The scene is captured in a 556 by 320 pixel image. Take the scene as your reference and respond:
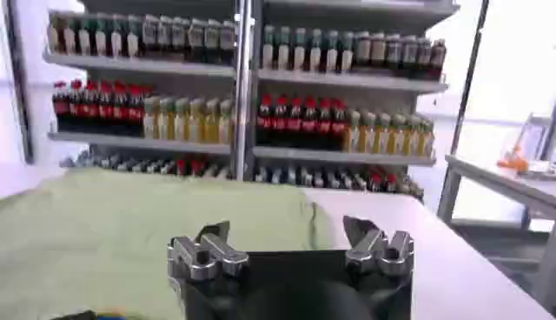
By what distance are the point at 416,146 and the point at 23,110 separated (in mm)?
2562

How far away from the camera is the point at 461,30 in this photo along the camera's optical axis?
1.76 meters

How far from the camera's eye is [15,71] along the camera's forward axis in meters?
1.95

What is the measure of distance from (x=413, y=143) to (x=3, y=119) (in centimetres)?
272.7

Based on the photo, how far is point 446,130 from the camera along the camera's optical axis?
1.95m

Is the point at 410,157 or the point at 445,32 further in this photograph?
the point at 445,32

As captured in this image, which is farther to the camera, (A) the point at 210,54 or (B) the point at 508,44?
(B) the point at 508,44

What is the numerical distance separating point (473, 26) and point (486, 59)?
0.898ft

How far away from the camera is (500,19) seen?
5.810 ft

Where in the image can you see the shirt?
(104, 226)

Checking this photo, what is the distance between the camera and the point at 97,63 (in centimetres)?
92.5

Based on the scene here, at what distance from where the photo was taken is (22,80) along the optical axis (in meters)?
1.97

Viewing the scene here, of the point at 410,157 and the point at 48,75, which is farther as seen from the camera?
the point at 48,75

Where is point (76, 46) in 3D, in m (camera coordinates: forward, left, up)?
(0.945, 0.680, 0.395)

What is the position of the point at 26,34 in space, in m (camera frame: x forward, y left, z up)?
(1.881, 1.682, 0.864)

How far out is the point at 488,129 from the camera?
2031 mm

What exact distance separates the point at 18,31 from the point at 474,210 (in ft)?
11.33

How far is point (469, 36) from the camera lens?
5.817 ft
